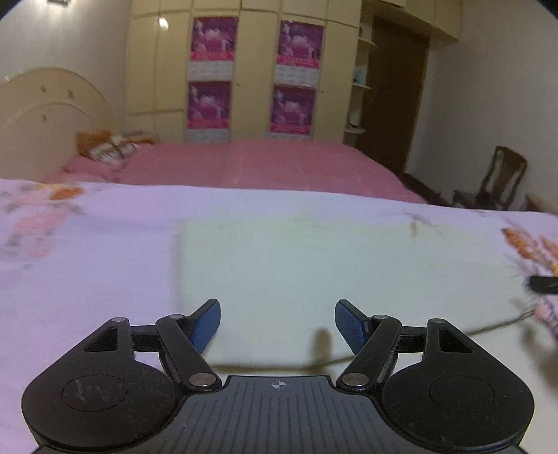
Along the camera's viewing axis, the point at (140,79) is 168.5 centimetres out.
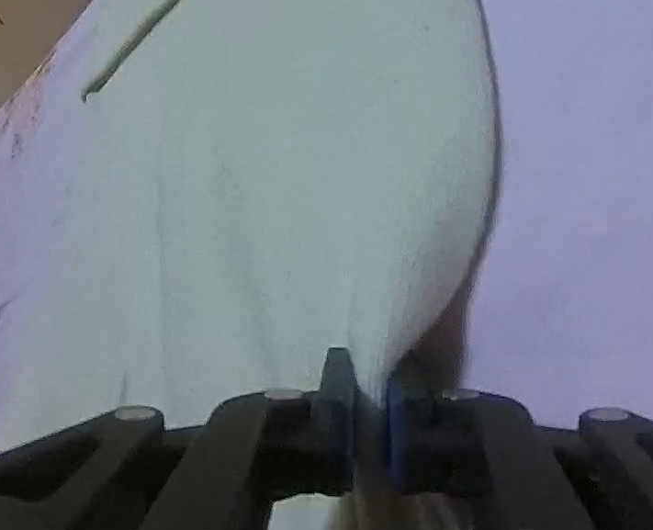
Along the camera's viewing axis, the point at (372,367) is 14.4 centimetres out.
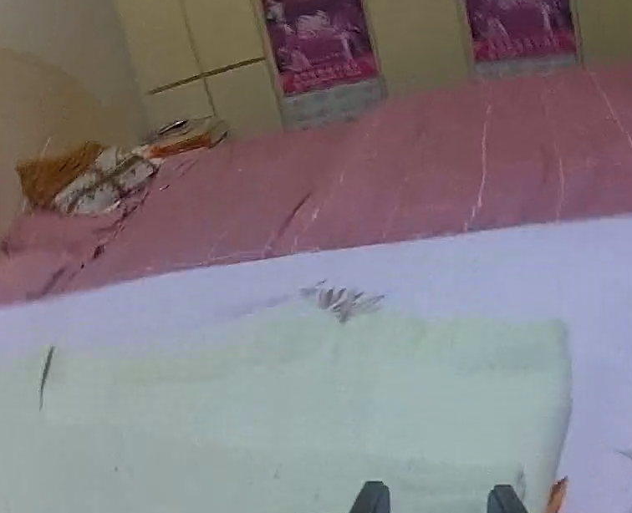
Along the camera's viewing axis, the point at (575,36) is 205.2 centimetres out.
